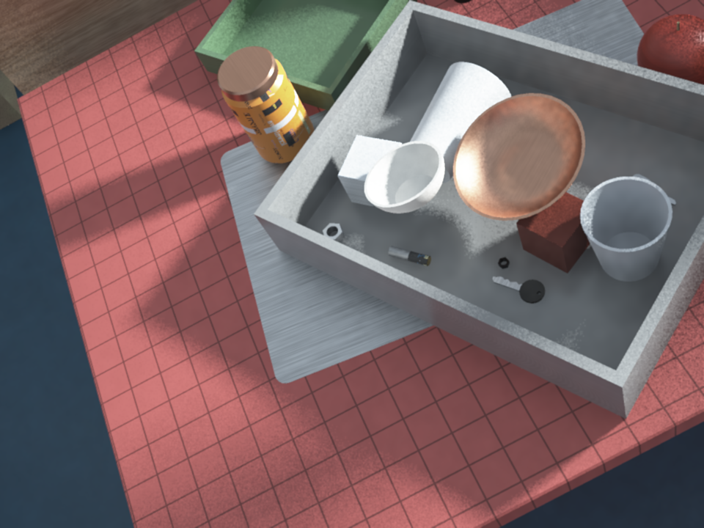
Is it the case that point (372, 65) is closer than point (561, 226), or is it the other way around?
point (561, 226)

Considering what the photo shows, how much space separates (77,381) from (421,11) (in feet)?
3.67

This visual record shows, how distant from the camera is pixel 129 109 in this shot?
1184 mm

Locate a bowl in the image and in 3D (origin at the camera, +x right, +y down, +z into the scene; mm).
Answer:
(405,177), at (54, -87, 943)

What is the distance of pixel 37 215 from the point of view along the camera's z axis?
205.6 centimetres

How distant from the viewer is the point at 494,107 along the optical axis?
914 millimetres

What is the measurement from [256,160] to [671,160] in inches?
17.84

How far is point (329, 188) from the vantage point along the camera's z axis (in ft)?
3.36

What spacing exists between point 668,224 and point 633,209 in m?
0.07

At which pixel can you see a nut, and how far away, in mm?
(332, 229), 994 mm

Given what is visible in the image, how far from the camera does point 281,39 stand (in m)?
1.16

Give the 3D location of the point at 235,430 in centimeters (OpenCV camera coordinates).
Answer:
(-11.4, 16.4, 92.1)

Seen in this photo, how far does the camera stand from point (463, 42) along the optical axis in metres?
1.02

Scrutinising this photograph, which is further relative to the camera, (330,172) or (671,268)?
(330,172)

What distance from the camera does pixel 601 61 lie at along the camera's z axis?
0.92 m

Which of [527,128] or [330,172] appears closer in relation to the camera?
[527,128]

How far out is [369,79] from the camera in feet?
3.29

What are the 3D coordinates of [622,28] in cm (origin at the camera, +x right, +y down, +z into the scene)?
(29.5, -25.6, 102.1)

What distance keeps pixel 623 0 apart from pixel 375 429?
0.55m
